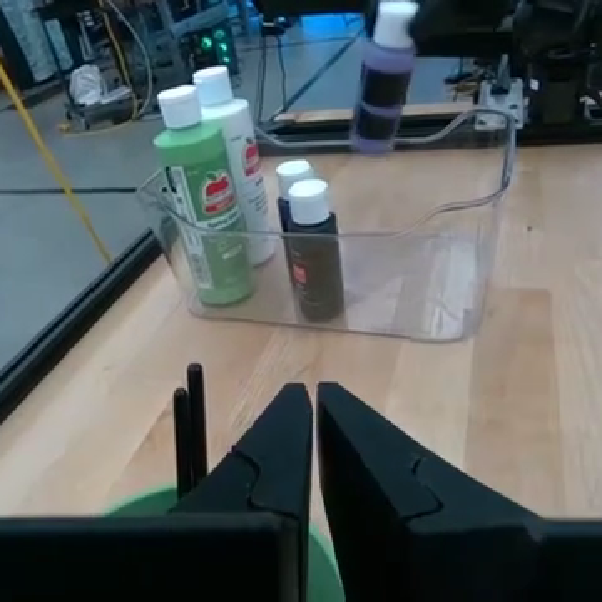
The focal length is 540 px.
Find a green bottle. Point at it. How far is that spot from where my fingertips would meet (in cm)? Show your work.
Where the fingertips would meet: pixel (307, 401), depth ≈ 11.0 cm
Green bottle: pixel (191, 144), depth ≈ 36.7 cm
Forward = object depth − fingertip depth = 36.7 − 11.0 = 25.7 cm
Right of the fingertips ≈ -5.5 cm
Down from the fingertips ≈ -12.9 cm
Distance = √(forward² + right² + down²) = √(25.7² + (-5.5)² + (-12.9)²) = 29.3 cm
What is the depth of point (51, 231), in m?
2.68
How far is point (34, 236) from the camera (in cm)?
267.2
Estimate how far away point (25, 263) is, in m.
2.44
